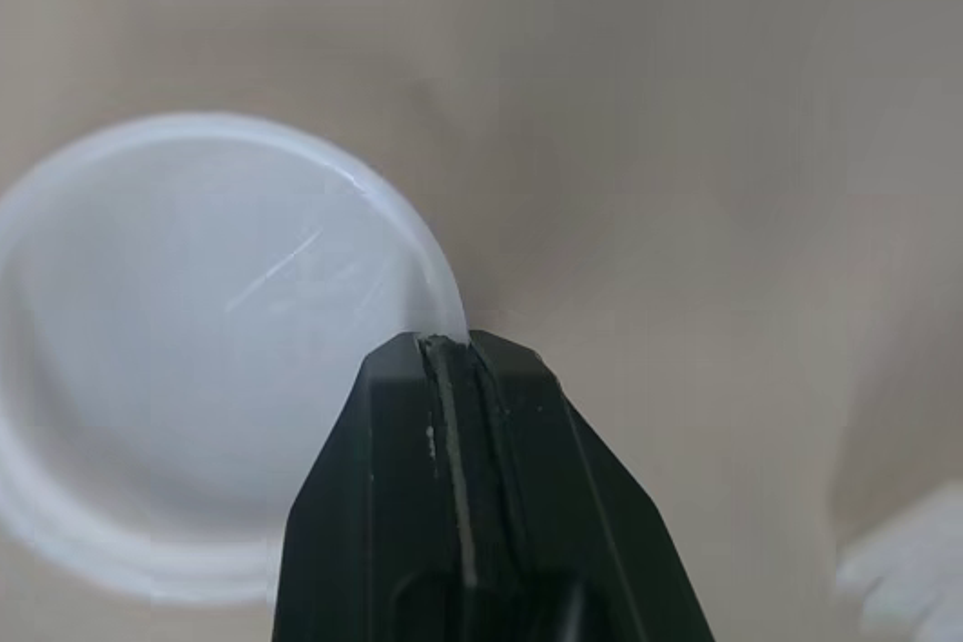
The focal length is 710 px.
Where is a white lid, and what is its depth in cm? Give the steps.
Position in the image: (167, 307)
Endpoints: (25, 543), (324, 144)
Size in pixels = √((324 - 25)² + (543 - 144)²) = 499 px
Actual size ≈ 7.3 cm
Distance from the camera = focal length · actual size / size in pixels = 710 · 7.3 / 499 = 10.4 cm
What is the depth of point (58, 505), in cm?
10.2
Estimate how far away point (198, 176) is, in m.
0.098
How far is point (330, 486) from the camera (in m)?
0.065
